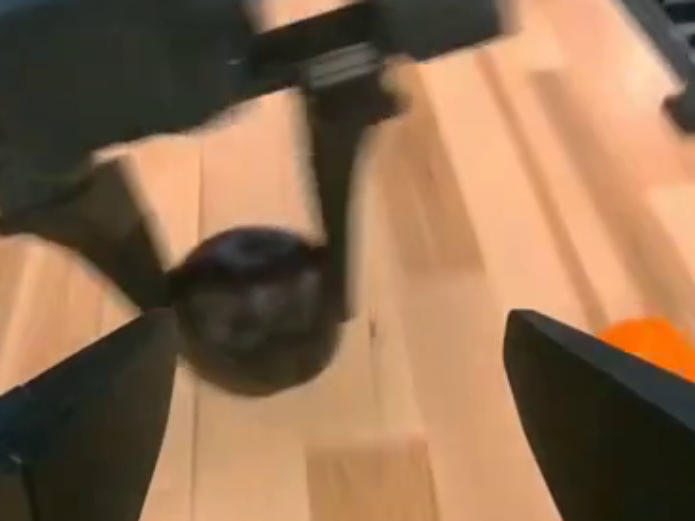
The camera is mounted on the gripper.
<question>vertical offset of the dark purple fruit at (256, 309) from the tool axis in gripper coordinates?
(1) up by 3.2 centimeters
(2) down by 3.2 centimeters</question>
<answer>2</answer>
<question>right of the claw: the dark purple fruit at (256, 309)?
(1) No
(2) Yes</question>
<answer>1</answer>
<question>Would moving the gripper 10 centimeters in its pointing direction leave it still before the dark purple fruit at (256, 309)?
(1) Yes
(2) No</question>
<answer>2</answer>
